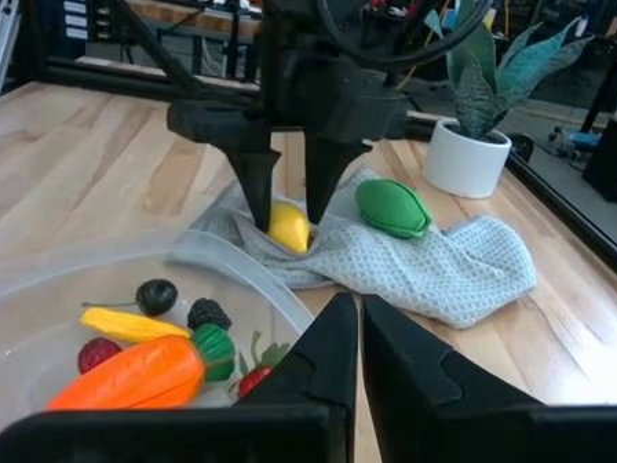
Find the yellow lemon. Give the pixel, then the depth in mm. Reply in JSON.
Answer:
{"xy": [288, 226], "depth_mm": 372}

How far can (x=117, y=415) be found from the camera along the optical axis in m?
0.036

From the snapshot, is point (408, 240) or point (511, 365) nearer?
point (511, 365)

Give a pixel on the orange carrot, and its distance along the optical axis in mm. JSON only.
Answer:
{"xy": [135, 375], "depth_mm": 198}

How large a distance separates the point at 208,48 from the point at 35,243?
60.03 inches

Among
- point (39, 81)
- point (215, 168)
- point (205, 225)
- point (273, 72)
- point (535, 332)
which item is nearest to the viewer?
point (273, 72)

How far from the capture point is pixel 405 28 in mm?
269

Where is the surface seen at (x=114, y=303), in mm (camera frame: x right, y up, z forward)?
(-129, -48, 304)

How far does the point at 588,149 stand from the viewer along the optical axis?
3.829 metres

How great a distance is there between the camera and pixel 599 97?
12.300 ft

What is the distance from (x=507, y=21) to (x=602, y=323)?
496.9 cm

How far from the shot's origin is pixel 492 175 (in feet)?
1.846

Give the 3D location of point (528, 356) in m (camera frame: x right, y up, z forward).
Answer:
(0.165, -0.094, 0.329)

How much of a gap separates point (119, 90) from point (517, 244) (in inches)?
23.45

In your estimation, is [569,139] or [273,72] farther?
[569,139]

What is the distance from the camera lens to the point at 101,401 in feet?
0.616

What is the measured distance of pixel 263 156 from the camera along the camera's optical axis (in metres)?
0.330

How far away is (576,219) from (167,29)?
1560 millimetres

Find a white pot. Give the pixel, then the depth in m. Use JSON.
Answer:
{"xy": [473, 146], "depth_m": 0.539}

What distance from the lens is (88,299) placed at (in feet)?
1.003
